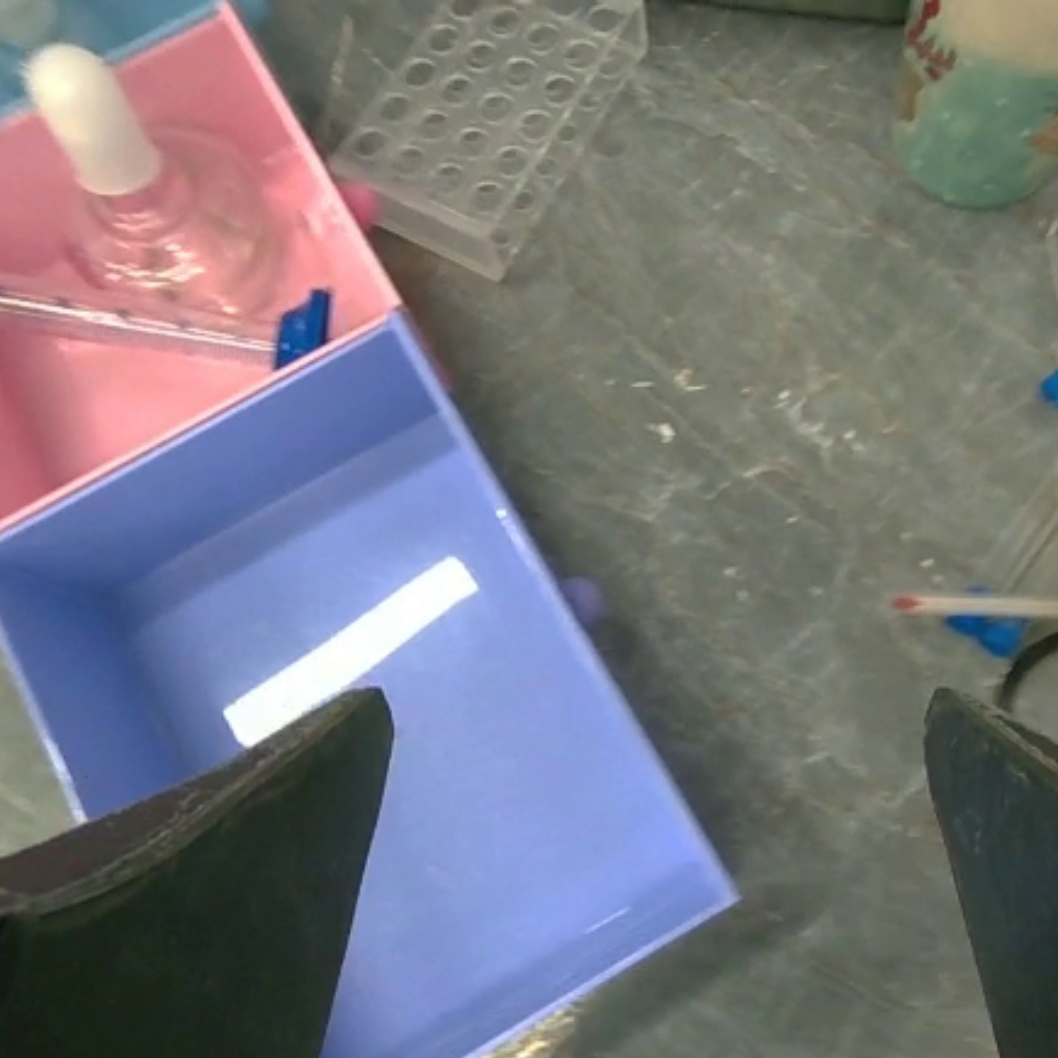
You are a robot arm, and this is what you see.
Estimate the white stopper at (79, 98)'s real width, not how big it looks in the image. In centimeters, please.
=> 2.6
